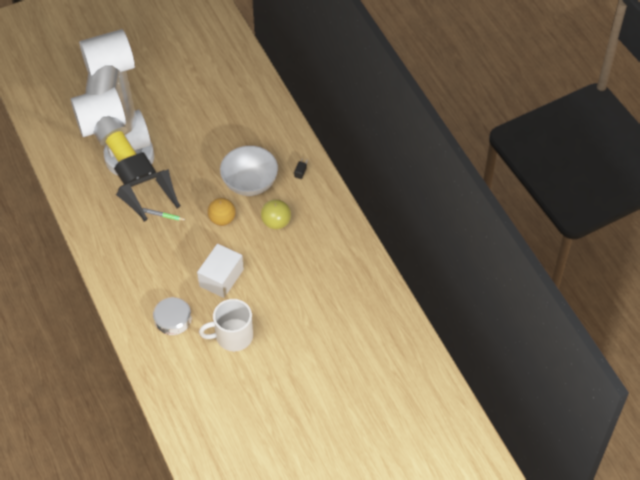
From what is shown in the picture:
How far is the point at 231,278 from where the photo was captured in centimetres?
308.0

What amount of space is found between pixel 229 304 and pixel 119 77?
58.2cm

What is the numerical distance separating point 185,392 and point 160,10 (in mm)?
1162

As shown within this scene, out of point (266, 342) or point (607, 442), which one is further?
point (266, 342)

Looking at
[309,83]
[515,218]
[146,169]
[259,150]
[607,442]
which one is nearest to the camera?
[607,442]

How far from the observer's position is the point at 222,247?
121.72 inches

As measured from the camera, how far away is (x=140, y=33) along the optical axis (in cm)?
355.2

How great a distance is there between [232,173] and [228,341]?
1.614 feet

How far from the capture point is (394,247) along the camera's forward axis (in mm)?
3633

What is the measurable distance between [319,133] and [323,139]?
2.7cm

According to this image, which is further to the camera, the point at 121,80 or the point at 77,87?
the point at 77,87

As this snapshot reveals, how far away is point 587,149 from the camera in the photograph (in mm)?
3875

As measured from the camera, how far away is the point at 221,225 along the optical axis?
318.0 cm

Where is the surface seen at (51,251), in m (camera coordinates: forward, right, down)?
(4.234, -0.853, 0.037)

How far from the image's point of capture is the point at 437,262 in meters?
3.343

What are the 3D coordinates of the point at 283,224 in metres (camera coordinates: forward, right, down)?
(3.162, -0.087, -0.037)

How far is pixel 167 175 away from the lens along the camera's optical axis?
3011mm
